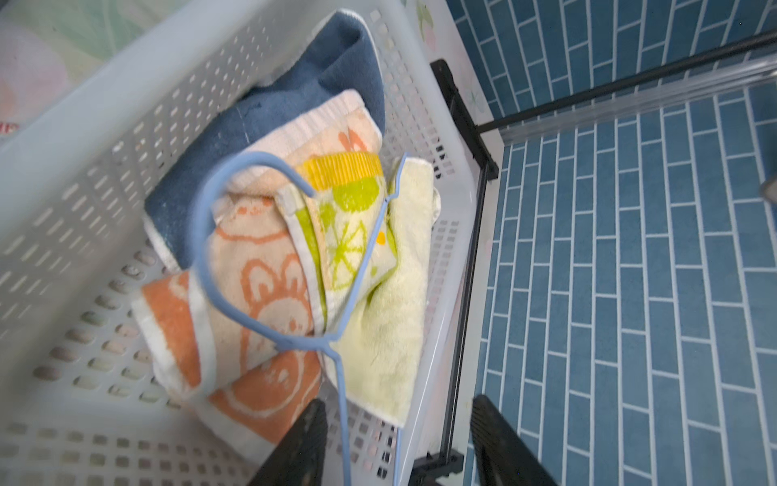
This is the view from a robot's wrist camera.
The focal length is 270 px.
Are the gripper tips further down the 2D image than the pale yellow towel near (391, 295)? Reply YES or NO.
YES.
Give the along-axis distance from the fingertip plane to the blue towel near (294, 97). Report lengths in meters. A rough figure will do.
About 0.17 meters.
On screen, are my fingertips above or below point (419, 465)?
The fingertips appear above point (419, 465) in the image.
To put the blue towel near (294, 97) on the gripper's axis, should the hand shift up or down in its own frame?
It's up.
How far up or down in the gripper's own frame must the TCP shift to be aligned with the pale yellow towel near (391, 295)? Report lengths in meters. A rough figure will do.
Move 0.05 meters down.
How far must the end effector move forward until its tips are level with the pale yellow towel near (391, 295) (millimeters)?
It's 135 millimeters.
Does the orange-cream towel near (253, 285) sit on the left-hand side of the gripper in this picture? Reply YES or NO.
YES
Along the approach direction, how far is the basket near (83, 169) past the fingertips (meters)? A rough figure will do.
0.03 meters along the approach axis.
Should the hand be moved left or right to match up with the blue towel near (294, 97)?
Left, that's it.
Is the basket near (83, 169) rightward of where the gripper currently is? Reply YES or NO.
NO
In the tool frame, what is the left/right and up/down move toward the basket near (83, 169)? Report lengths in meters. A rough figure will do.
The gripper should go 0.11 meters left and 0.07 meters up.
